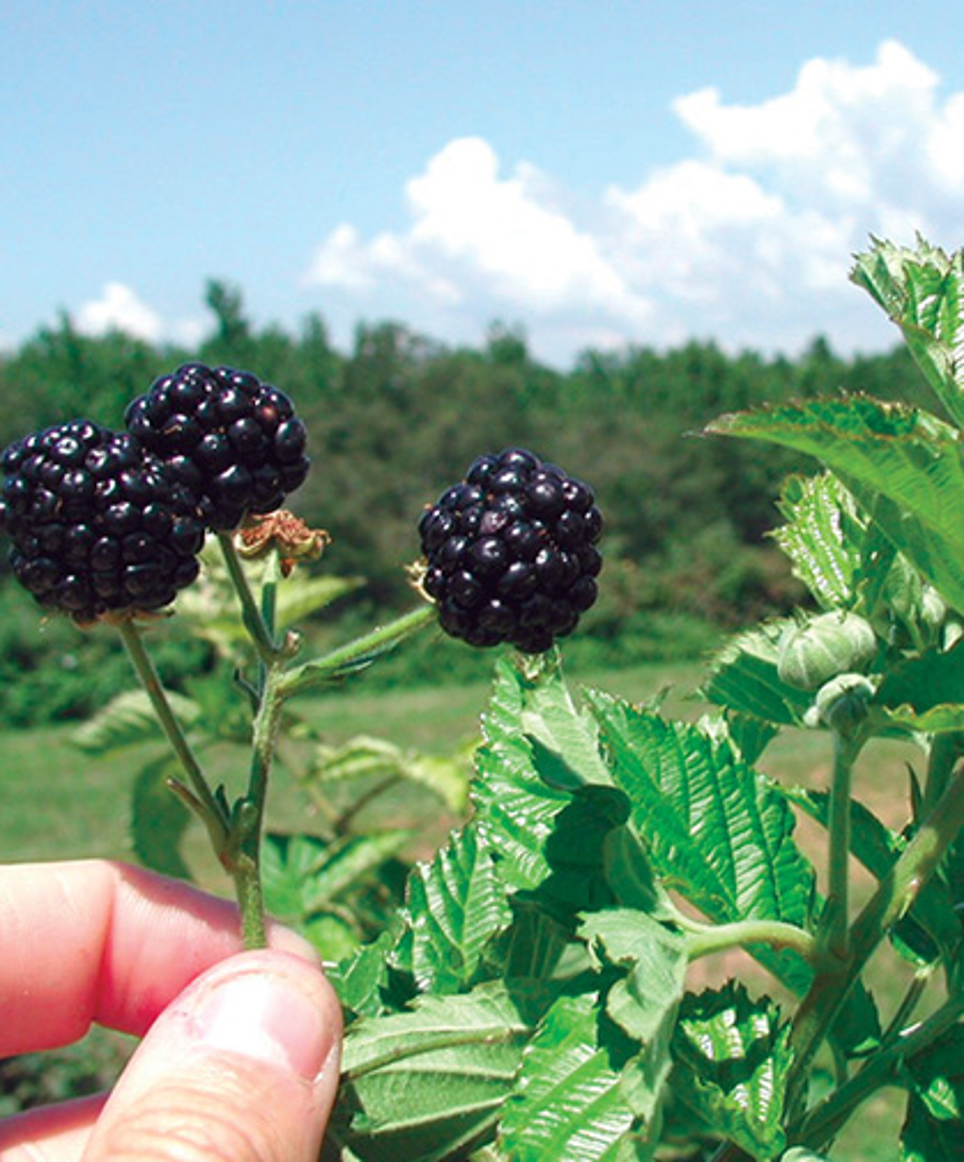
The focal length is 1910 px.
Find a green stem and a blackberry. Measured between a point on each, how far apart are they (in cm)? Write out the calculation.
Green stem: pixel (258, 762), depth ≈ 20.6 cm
Blackberry: pixel (511, 553), depth ≈ 21.1 cm
Gap in the image plane ≈ 3.5 cm
Depth gap = 21.1 - 20.6 = 0.5 cm
Straight-line distance = √(gap in the image plane² + depth gap²) = √(3.5² + 0.5²) = 3.5 cm
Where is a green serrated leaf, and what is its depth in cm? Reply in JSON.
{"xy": [539, 811], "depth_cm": 20.2}
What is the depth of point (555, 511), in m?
0.215
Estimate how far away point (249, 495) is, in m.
0.214
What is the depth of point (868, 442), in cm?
16.5
